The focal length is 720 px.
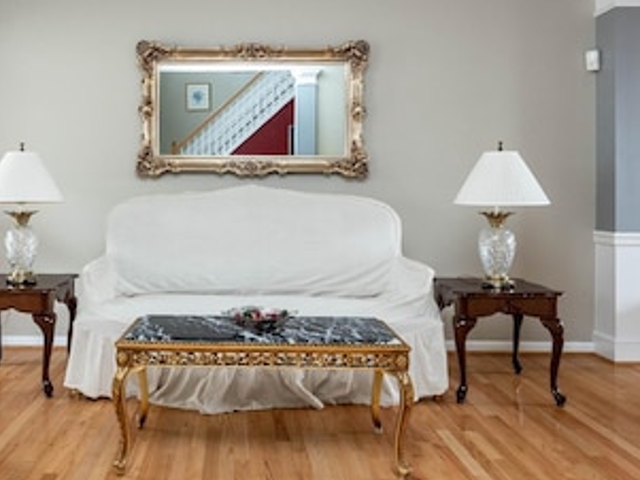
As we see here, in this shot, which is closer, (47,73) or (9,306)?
(9,306)

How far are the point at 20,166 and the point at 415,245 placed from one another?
99.9 inches

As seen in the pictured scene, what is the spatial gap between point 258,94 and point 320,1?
2.41 ft

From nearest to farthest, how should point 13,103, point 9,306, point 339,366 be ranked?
1. point 339,366
2. point 9,306
3. point 13,103

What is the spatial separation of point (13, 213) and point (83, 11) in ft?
4.83

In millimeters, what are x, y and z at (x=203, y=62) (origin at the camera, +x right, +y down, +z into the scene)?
(-773, -1166, 4578)

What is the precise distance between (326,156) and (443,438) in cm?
205

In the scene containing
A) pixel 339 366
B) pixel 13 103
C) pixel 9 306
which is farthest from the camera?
pixel 13 103

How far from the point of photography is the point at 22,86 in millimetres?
4493

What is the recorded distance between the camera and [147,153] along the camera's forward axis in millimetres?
4557

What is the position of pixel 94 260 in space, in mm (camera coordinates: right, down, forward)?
(-1432, 127, 4406)

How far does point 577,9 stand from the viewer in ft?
15.9

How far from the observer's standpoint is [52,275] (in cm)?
434

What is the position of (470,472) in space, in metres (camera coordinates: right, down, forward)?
(0.57, 0.89, 2.92)

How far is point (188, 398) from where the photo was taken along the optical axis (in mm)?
3591

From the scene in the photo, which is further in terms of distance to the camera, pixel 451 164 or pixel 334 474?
pixel 451 164

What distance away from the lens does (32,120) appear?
4510mm

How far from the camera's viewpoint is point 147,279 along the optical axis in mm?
4153

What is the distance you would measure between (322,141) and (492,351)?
178cm

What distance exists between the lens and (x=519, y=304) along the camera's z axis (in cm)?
393

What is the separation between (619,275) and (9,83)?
4105mm

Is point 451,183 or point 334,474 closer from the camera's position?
point 334,474

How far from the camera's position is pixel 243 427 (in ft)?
10.9
